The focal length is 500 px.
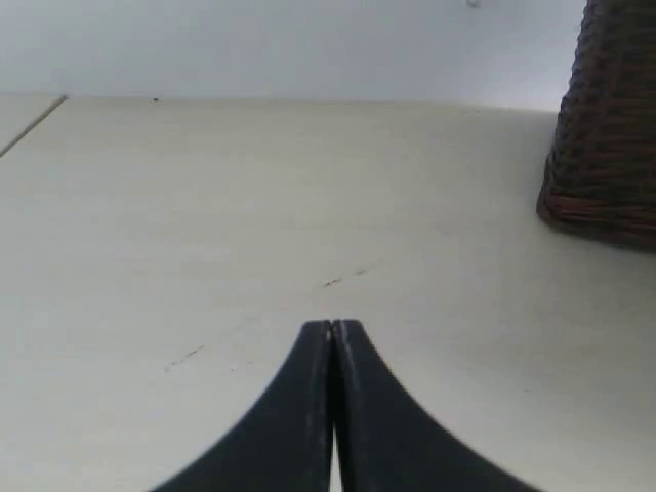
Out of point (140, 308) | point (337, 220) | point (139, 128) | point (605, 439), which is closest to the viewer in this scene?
point (605, 439)

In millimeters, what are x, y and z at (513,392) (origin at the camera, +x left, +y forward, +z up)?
(-112, 304, -101)

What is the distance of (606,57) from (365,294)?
0.25 m

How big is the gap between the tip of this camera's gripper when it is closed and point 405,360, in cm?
21.5

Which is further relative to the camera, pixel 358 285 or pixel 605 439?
pixel 358 285

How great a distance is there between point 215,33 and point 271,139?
0.16 meters

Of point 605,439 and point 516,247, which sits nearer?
point 605,439

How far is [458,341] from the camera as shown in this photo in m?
0.33

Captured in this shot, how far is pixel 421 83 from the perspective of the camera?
63.7 cm

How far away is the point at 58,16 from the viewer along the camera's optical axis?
60.5 cm

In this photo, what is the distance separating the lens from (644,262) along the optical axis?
0.40 m

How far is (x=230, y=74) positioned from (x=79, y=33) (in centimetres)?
18.3

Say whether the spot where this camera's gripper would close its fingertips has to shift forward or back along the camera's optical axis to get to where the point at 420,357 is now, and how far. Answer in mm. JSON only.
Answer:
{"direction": "forward", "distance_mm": 204}

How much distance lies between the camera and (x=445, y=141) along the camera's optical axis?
0.57 metres

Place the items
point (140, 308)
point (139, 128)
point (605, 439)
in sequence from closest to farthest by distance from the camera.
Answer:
point (605, 439)
point (140, 308)
point (139, 128)

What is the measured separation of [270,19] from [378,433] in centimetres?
59.5

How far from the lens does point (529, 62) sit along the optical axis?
61.5cm

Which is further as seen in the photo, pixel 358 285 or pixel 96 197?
pixel 96 197

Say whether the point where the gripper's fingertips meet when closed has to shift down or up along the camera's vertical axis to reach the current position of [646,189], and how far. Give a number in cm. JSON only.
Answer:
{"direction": "up", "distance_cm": 6.0}

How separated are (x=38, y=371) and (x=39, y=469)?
6.8 centimetres

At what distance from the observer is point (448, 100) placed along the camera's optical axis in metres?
0.65

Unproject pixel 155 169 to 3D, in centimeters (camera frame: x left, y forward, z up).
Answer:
(17.3, 51.2, 5.4)

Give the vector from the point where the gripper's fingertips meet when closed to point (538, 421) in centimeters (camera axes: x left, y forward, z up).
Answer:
(-11.8, 16.8, -8.0)

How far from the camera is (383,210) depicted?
0.46 meters

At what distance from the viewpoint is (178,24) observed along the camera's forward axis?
60.4 cm

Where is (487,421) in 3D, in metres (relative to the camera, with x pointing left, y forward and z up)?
(-0.091, 0.287, -0.112)

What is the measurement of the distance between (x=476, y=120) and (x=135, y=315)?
45.0 cm
